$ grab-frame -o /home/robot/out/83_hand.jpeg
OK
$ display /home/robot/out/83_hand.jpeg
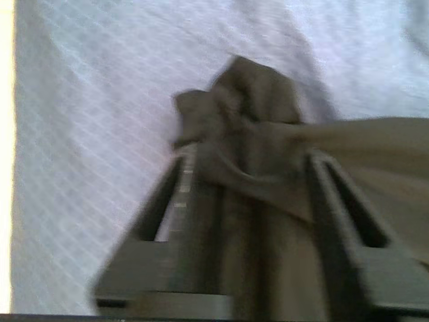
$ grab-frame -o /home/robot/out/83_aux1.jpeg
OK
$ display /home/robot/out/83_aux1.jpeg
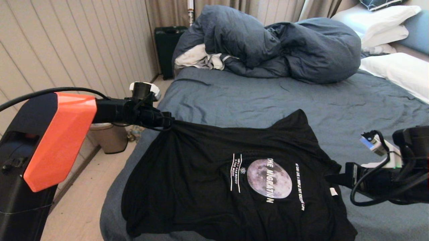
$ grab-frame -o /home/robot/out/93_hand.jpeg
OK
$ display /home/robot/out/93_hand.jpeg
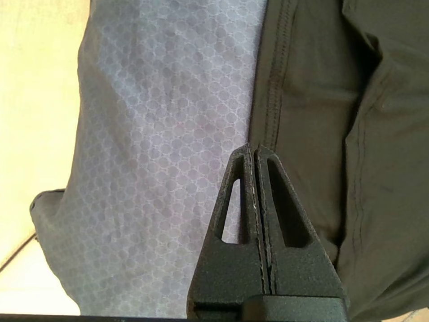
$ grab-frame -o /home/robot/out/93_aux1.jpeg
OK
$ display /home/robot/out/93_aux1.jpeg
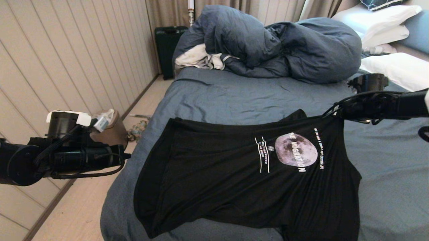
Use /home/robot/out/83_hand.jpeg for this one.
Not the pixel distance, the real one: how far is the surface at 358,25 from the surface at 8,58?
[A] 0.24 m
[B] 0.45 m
A
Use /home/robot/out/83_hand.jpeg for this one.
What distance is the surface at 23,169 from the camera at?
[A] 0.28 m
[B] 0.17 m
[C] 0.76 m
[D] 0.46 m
B
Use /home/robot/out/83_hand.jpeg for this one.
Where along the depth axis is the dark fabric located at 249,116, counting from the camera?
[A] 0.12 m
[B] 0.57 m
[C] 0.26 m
A
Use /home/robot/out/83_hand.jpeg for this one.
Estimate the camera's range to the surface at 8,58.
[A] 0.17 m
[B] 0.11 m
A
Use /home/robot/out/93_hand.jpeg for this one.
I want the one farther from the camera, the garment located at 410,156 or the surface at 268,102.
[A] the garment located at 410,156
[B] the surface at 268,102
A
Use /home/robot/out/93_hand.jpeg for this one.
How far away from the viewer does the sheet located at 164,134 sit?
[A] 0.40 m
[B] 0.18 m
B
